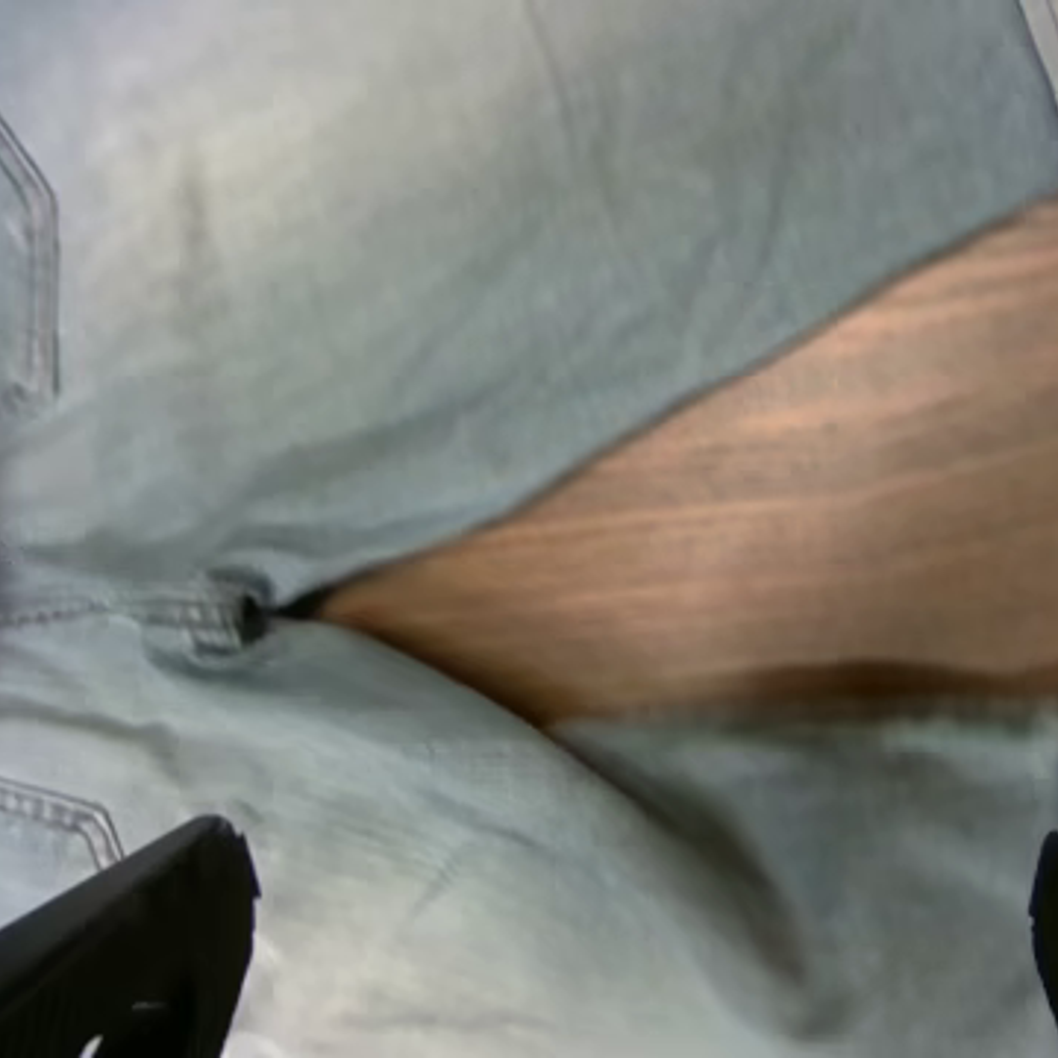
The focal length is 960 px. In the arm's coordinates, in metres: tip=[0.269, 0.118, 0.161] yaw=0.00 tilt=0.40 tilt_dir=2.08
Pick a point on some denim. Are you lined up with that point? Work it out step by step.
Denim: at (210, 283)
Going straight down, the gripper lands at: (770, 607)
Gap right in the picture ≈ -0.174 m
Gap up in the picture ≈ 0.093 m
Picture right, in the arm's axes = (cos(yaw), sin(yaw)) = (cos(0.00), sin(0.00)) = (1.000, 0.000)
Picture up, in the arm's axes = (-sin(yaw), cos(yaw)) = (0.000, 1.000)
Move = gap right × picture right + gap up × picture up = -0.174 × (1.000, 0.000) + 0.093 × (0.000, 1.000) = (-0.174, 0.093) m
New position = tip + move = (0.269, 0.118) + (-0.174, 0.093) = (0.095, 0.211) m
Length of the move = √((-0.174)² + 0.093²) = 0.197 m
Lined up (within 0.02 m)? 0.197 ≥ 0.02, so no
